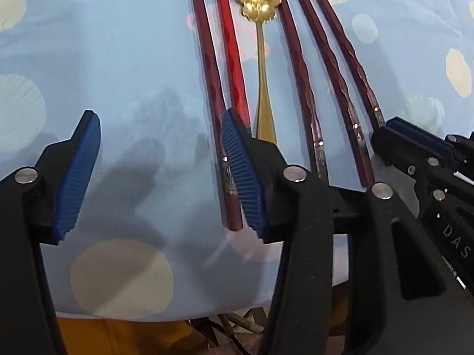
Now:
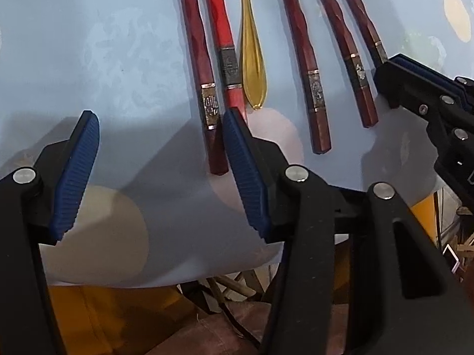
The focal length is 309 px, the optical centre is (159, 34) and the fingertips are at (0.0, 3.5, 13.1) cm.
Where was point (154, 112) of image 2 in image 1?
[181, 180]
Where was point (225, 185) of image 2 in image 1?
[240, 239]
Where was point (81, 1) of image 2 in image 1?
[119, 81]
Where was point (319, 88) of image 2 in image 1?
[323, 157]
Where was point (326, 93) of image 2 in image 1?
[329, 162]
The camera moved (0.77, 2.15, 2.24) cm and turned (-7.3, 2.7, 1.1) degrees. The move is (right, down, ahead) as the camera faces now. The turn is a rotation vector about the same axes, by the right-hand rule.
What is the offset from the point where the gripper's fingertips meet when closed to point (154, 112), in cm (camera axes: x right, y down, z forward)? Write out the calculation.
Match in image 1: (181, 180)
Lens distortion: too large to triangulate
Estimated depth ≈ 13.1 cm
Right of the camera = (x − centre x) × depth / focal length = (154 − 159) × 13.1 / 309 = -0.2 cm
Down from the camera = (y − centre y) × depth / focal length = (112 − 34) × 13.1 / 309 = 3.3 cm
From the fingertips = (right, down, depth) − fingertips = (-0.2, 3.3, 13.1) − (0.0, 3.5, 13.1) = (-0.2, -0.2, 0.0) cm
Between the fingers? yes
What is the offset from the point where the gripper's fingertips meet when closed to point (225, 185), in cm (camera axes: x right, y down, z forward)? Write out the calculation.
Match in image 1: (240, 239)
Lens distortion: too large to triangulate
Estimated depth ≈ 12.1 cm
Right of the camera ≈ 2.9 cm
Down from the camera ≈ 6.5 cm
From the fingertips = (right, down, depth) − fingertips = (2.9, 6.5, 12.1) − (0.0, 3.5, 13.1) = (2.9, 3.0, -1.0) cm
Between the fingers? no
